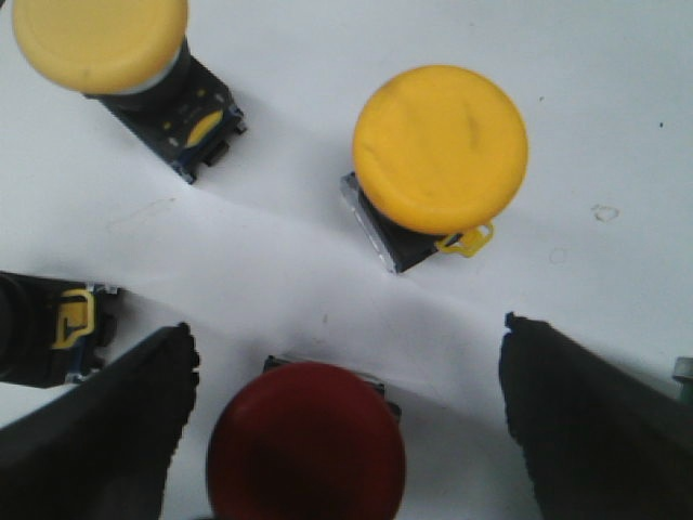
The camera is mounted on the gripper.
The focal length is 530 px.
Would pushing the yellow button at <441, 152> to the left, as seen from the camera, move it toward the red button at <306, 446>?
Yes.

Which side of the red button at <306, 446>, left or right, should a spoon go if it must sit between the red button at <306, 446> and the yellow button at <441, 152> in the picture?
Right.

